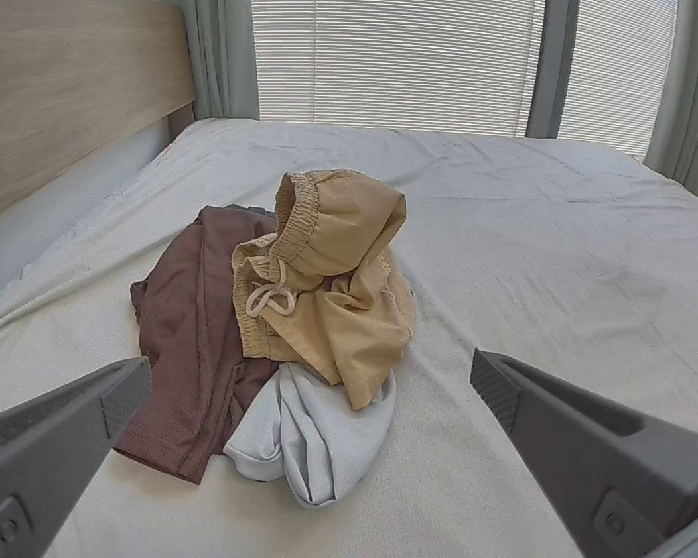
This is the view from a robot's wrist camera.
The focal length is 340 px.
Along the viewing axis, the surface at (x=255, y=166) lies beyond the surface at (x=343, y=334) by 493 mm.
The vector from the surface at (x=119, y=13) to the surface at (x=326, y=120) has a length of 966 mm.
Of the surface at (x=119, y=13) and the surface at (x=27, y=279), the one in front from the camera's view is the surface at (x=27, y=279).
